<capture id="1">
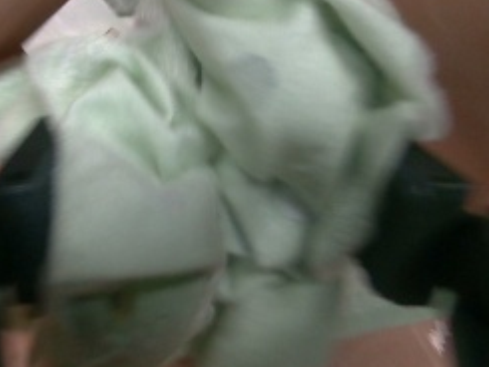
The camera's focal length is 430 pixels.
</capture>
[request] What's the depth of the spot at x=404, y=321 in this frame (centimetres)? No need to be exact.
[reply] Roughly 12 centimeters.
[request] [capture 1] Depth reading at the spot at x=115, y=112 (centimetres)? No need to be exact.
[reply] Roughly 9 centimeters.
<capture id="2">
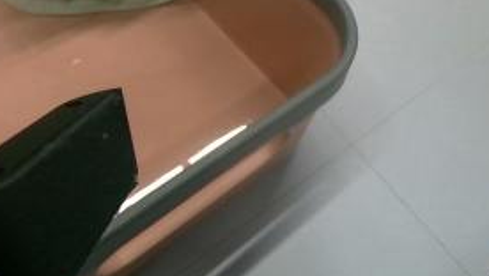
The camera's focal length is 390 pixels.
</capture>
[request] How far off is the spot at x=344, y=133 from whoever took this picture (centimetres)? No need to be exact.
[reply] Roughly 23 centimeters.
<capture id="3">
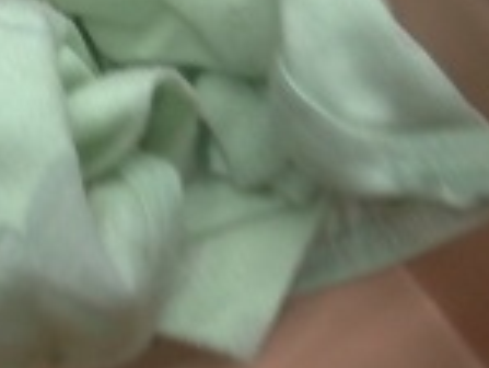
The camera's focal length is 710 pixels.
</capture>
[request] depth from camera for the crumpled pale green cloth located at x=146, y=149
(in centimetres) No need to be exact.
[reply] Roughly 13 centimeters.
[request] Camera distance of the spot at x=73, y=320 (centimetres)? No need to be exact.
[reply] Roughly 11 centimeters.
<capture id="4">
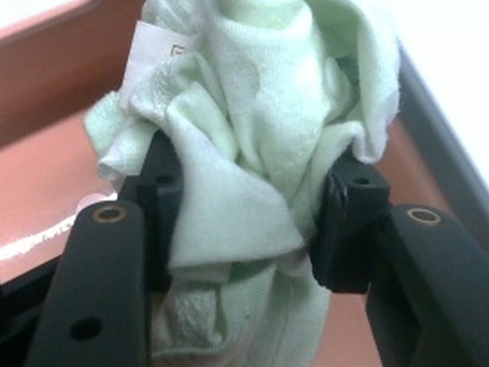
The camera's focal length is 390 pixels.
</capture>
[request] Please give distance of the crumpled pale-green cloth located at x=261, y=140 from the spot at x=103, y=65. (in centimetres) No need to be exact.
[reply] Roughly 11 centimeters.
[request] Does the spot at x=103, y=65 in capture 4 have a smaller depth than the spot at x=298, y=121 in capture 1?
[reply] Nope.
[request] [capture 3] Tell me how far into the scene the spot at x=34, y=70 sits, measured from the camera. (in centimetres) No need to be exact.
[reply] Roughly 11 centimeters.
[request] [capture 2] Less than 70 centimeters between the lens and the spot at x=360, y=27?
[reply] Yep.
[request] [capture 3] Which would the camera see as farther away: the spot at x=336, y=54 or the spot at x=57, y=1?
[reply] The spot at x=57, y=1.
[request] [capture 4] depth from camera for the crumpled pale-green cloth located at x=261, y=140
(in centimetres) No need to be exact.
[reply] Roughly 9 centimeters.
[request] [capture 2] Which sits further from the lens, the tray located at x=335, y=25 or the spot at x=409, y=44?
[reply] The spot at x=409, y=44.
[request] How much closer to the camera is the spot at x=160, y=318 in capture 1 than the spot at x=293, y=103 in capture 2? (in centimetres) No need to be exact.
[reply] 5 centimeters.
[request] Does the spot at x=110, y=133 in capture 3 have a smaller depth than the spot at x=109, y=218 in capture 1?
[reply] Nope.
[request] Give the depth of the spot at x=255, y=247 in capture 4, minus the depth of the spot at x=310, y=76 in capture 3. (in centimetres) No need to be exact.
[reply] -3 centimeters.
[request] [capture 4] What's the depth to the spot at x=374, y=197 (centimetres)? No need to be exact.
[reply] Roughly 8 centimeters.
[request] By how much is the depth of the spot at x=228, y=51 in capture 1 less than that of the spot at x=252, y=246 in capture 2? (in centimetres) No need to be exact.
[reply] 11 centimeters.
